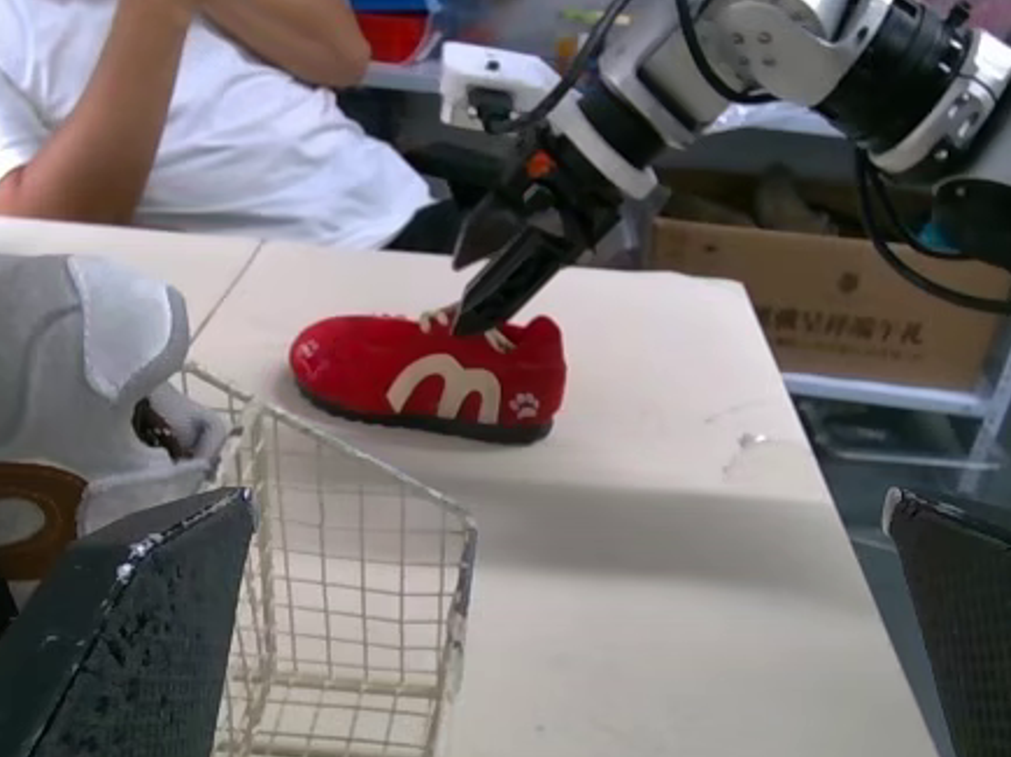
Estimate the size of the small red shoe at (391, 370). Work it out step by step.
True size ≈ 14.5 cm
Edge pixels: (291, 364), (565, 383)
Size in the image = √((565 - 291)² + (383 - 364)²) = 275 px
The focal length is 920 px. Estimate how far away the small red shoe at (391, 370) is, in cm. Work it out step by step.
Depth = focal length × true size / size in the image = 920 × 14.5 / 275 = 48.5 cm
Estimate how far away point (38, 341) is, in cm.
18.8
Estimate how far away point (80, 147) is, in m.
0.831
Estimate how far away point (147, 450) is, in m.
0.201
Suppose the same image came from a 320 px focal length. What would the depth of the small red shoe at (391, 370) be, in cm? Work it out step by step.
Depth = focal length × true size / size in the image = 320 × 14.5 / 275 = 16.9 cm
